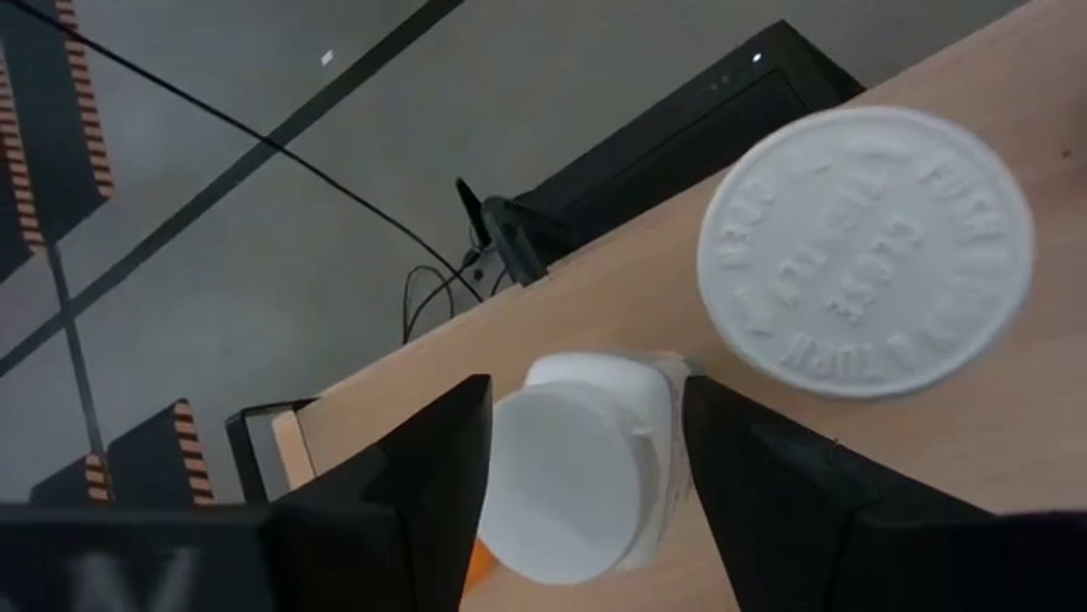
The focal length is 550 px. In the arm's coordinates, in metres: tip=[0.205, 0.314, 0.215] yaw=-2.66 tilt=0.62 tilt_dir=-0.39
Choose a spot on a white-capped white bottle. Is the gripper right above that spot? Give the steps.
White-capped white bottle: pixel (569, 485)
Where the gripper would land: (598, 406)
Error right in the image: about -0.004 m
Error up in the image: about -0.015 m
Image right, in the arm's axes = (cos(yaw), sin(yaw)) = (cos(-2.66), sin(-2.66)) = (-0.886, -0.463)
Image up, in the arm's axes = (-sin(yaw), cos(yaw)) = (0.463, -0.886)
Move = error right * image right + error up * image up = -0.004 * (-0.886, -0.463) + (-0.015) * (0.463, -0.886) = (-0.003, 0.015) m
New position = tip + move = (0.205, 0.314) + (-0.003, 0.015) = (0.202, 0.329) m
Distance to move = sqrt((-0.003)^2 + 0.015^2) = 0.015 m
Lined up (within 0.02 m)? 0.015 < 0.02, so yes
